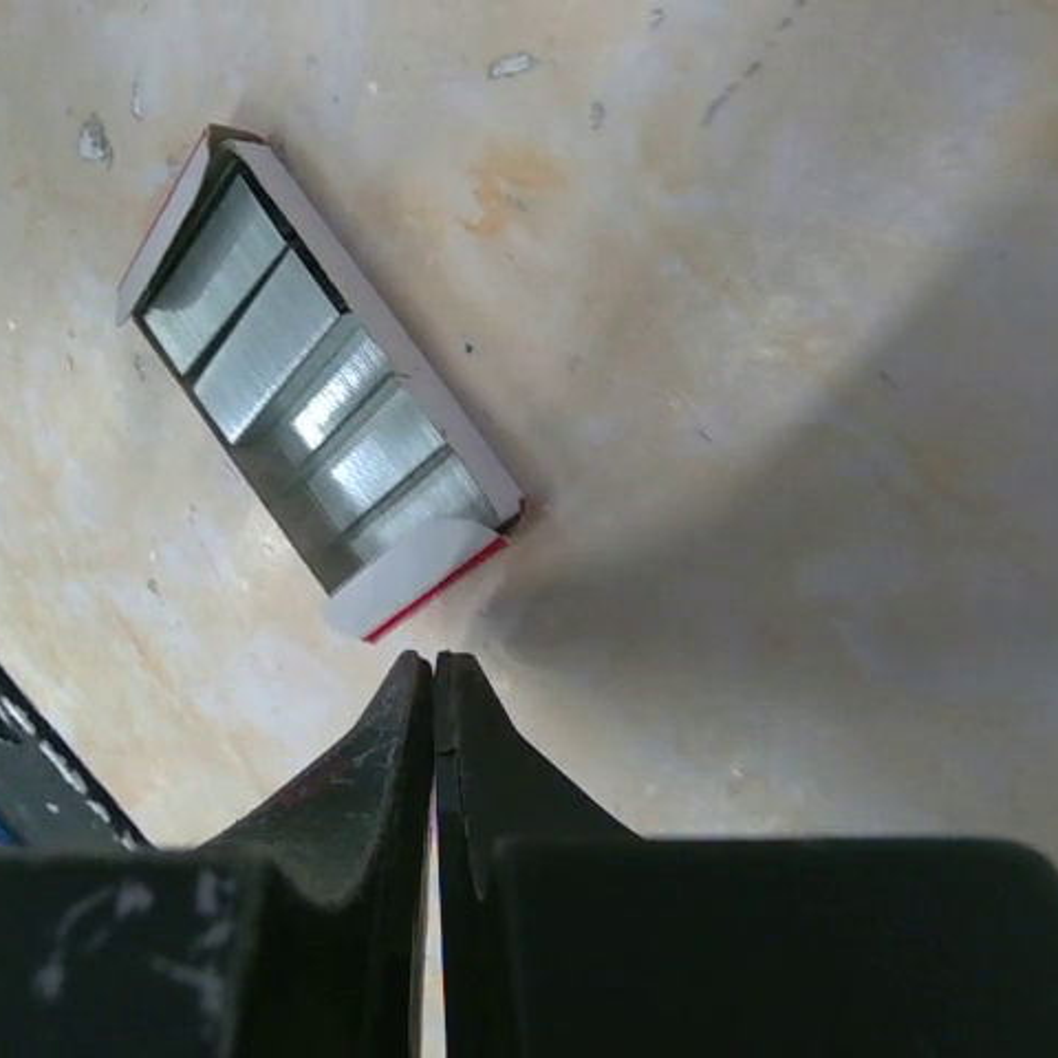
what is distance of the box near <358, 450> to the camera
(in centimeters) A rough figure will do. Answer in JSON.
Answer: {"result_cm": 14}
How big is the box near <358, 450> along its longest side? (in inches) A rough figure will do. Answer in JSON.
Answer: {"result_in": 3}
